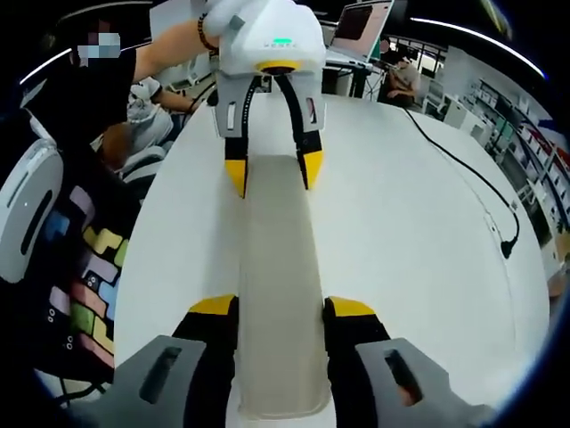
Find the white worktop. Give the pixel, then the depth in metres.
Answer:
(409, 240), 0.178 metres

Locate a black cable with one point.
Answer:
(475, 173)

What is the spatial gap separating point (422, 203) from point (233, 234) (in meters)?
0.25

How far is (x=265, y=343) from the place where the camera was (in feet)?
0.27

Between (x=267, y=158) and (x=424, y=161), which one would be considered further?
(x=424, y=161)

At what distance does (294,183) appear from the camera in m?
0.17

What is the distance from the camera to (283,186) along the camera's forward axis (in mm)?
166

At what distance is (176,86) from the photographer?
78.30 inches

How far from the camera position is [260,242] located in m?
0.13

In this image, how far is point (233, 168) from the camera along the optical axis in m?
0.18

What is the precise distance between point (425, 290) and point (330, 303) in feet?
0.43

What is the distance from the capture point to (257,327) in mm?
89

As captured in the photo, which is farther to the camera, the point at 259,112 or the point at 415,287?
the point at 259,112

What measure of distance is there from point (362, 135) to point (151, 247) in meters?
0.37

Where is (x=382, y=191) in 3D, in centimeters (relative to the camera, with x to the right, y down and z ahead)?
(13.1, -3.0, 22.2)

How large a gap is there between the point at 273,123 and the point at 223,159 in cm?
13.1

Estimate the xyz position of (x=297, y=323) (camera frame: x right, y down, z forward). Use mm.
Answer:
(8, 61, 92)

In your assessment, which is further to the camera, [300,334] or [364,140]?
[364,140]

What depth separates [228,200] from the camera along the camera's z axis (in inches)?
8.09

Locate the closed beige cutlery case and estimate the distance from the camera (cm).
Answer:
(278, 293), 10.5 cm
